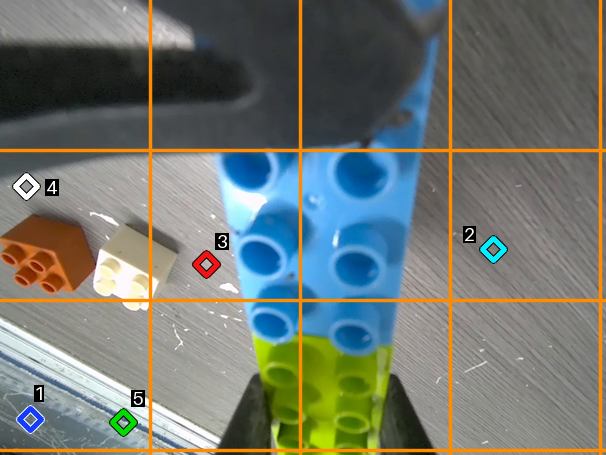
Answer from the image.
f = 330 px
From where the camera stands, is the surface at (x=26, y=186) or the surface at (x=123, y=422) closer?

surface at (x=26, y=186)

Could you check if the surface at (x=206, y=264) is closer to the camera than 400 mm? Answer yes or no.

yes

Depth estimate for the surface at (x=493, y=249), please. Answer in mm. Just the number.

135

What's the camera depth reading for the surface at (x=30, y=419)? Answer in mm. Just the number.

431

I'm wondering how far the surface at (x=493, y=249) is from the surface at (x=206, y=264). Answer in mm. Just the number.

147

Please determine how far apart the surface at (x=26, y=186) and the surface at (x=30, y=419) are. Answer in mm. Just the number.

371

